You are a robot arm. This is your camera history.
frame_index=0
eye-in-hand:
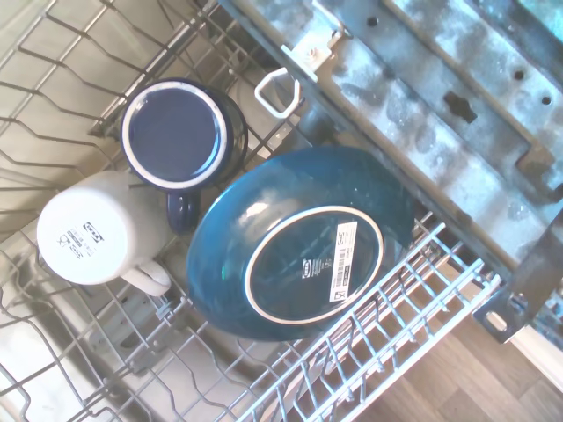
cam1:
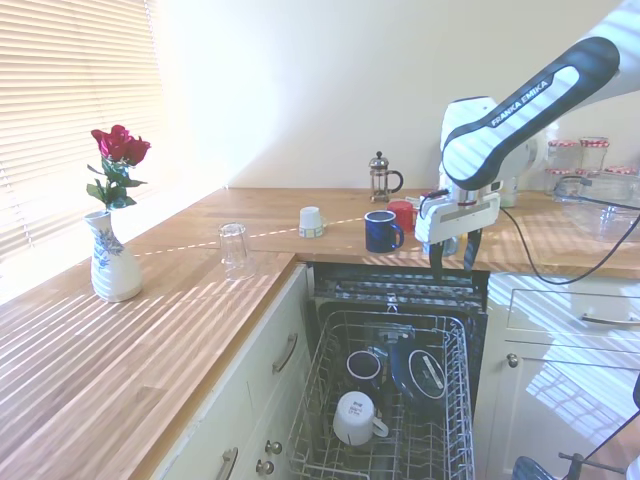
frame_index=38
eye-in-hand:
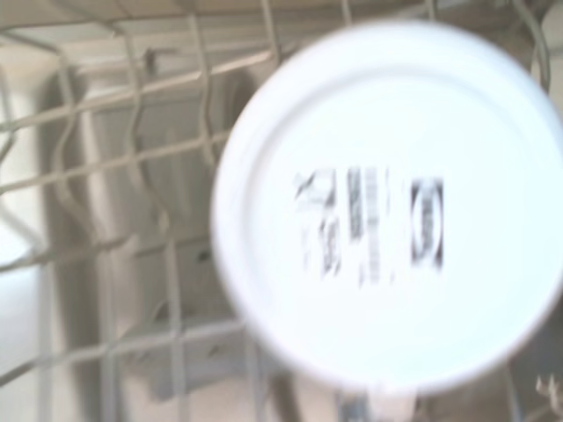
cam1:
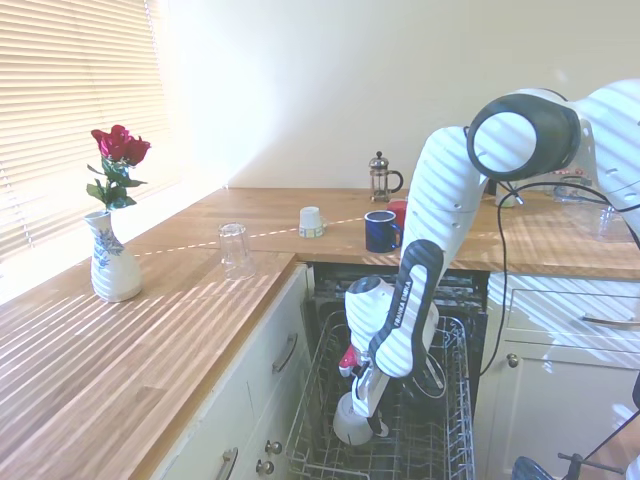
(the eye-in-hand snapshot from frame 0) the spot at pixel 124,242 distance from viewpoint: 46.0 centimetres.
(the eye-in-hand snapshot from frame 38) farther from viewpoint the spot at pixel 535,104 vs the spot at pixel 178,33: The spot at pixel 178,33.
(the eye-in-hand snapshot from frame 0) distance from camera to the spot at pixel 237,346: 54.9 centimetres.
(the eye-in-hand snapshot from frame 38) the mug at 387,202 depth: 13.7 centimetres.
